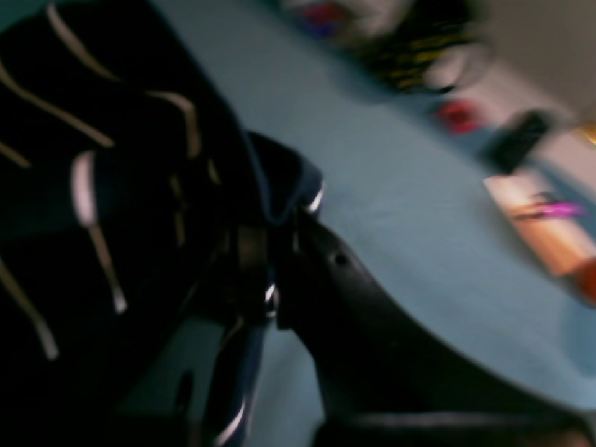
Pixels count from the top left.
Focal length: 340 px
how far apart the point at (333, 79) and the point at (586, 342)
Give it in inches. Roughly 15.9 inches.
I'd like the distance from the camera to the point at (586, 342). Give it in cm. Roughly 39.2 centimetres.
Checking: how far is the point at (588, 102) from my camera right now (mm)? Roughly 563 millimetres.
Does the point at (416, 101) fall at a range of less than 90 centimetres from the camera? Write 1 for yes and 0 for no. 1
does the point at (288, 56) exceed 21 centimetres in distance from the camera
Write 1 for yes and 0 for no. 1
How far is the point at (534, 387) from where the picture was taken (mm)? Roughly 347 millimetres.
